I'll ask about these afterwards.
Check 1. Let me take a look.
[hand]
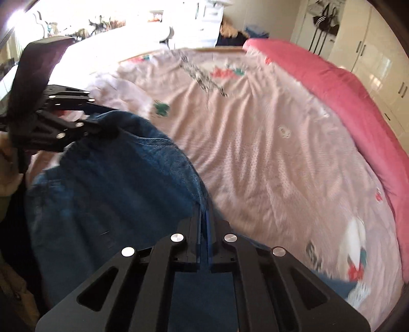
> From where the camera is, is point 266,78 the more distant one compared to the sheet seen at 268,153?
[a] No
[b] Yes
b
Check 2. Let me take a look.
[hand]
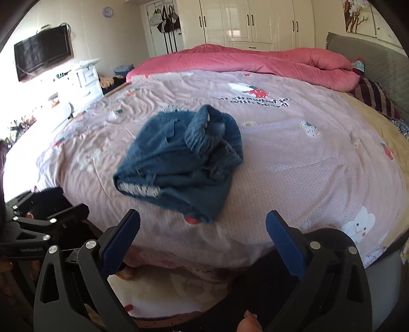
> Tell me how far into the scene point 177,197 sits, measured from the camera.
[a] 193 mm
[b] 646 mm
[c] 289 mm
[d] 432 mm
a
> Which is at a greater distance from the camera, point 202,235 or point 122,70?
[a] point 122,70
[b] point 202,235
a
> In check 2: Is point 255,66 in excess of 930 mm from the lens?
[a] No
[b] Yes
a
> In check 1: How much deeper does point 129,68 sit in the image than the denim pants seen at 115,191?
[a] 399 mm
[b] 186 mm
b
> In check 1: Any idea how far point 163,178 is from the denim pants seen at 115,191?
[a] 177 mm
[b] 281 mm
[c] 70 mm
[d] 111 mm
c
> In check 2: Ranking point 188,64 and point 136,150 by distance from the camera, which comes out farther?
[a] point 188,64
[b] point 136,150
a
